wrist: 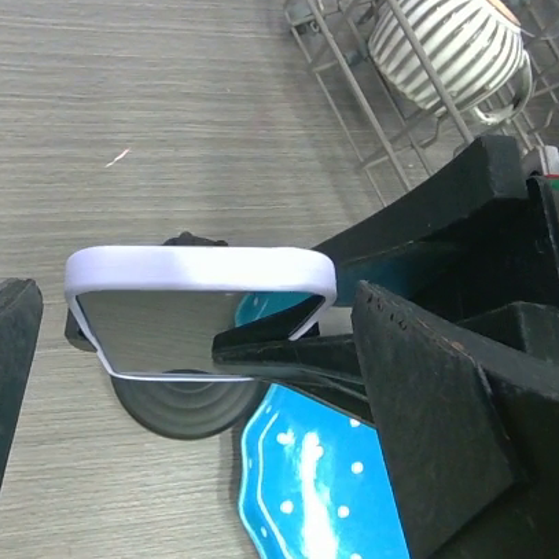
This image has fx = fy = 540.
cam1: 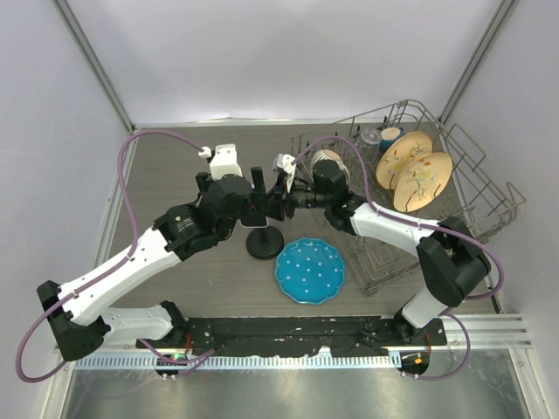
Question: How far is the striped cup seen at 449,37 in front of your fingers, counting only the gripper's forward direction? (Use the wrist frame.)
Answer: Projected onto the approach axis, the distance from the fingertips to the striped cup seen at 449,37 comes to 0.255 m.

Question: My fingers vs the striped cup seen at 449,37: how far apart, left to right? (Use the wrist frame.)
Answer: The left/right gap between the gripper fingers and the striped cup seen at 449,37 measures 0.172 m right.

